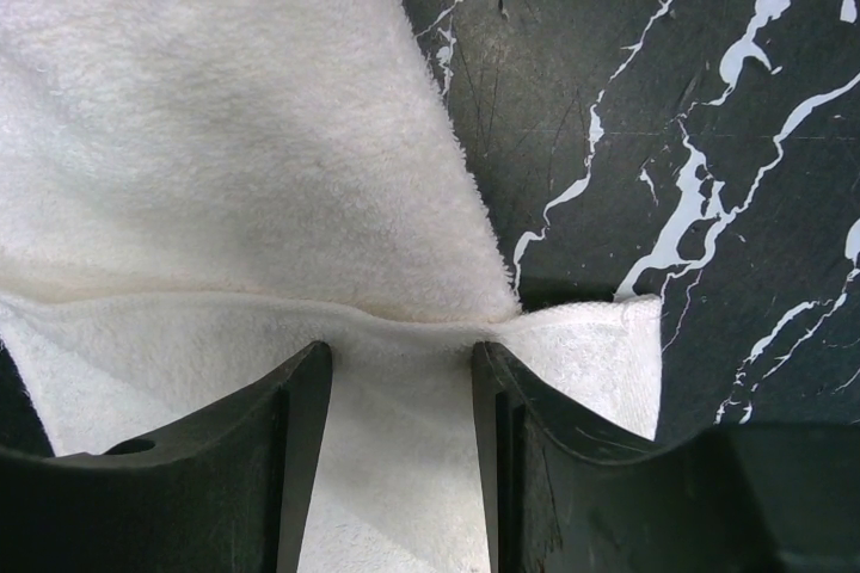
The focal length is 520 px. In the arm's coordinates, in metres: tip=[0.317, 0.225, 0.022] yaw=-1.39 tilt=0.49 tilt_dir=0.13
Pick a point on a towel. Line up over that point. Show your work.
Towel: pixel (202, 184)
Spot straight below the gripper: (400, 344)
Error right in the image: about -0.048 m
Error up in the image: about 0.047 m
Image right, in the arm's axes = (cos(yaw), sin(yaw)) = (cos(-1.39), sin(-1.39)) = (0.180, -0.984)
Image up, in the arm's axes = (-sin(yaw), cos(yaw)) = (0.984, 0.180)
Move = error right * image right + error up * image up = -0.048 * (0.180, -0.984) + 0.047 * (0.984, 0.180) = (0.038, 0.056) m
Target = tip + move = (0.317, 0.225) + (0.038, 0.056) = (0.355, 0.281) m
Length of the move = sqrt(0.038^2 + 0.056^2) = 0.068 m
Lined up already (within 0.02 m)? 0.068 >= 0.02, so no
